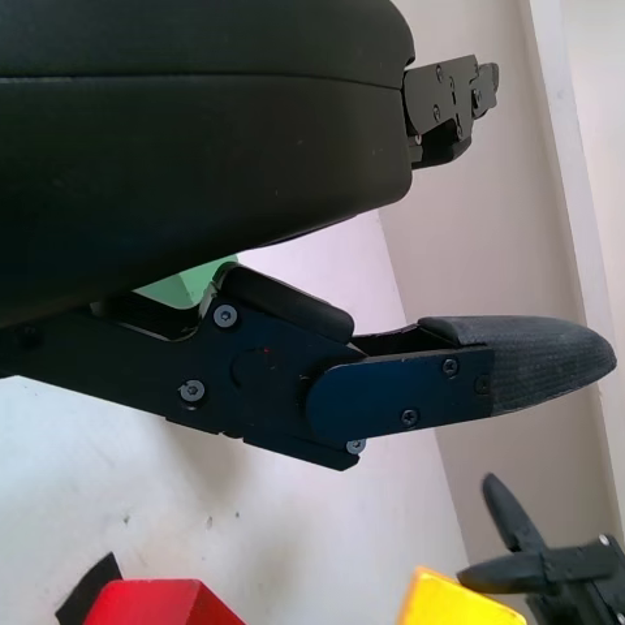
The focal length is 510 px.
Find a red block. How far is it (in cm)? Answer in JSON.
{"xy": [132, 602], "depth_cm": 19.2}
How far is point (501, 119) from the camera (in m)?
0.554
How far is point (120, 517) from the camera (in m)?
0.215
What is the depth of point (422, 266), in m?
0.621
